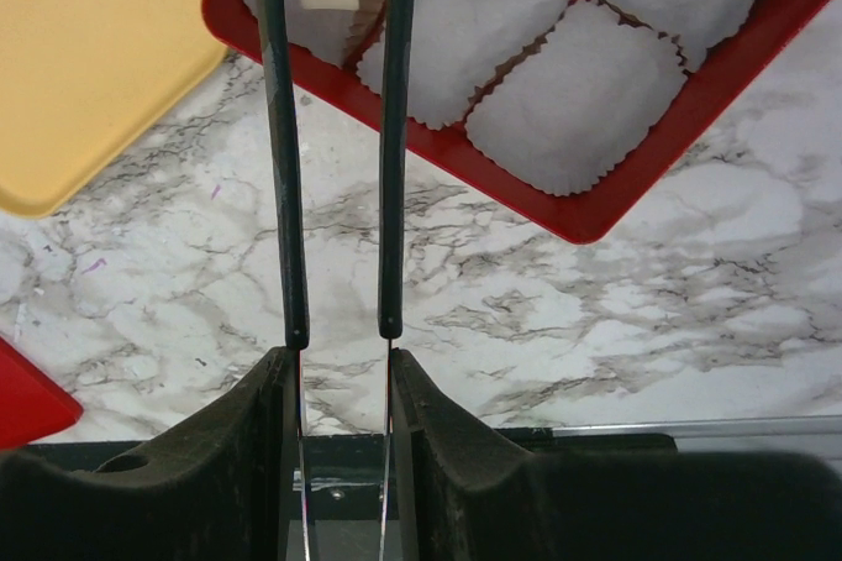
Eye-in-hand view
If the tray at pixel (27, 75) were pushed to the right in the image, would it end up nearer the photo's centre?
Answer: yes
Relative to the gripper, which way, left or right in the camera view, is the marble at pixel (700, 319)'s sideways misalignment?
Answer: right
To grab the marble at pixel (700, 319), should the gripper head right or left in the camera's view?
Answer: right
